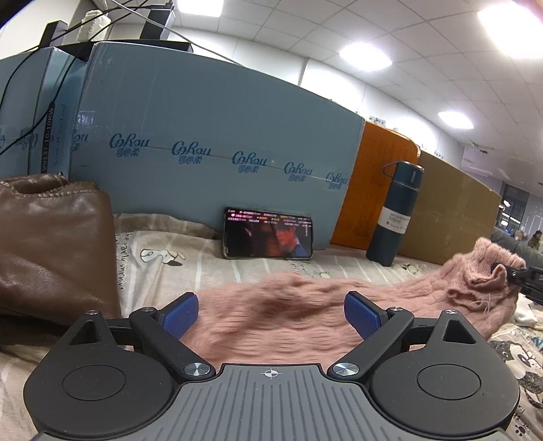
farther item, the printed sheet seen at (204, 268) vs the spot at (423, 62) - The spot at (423, 62).
the spot at (172, 206) distance to camera - 32.8 cm.
est. distance the flask seen at (397, 214) to the printed sheet seen at (204, 268) - 38.8 cm.
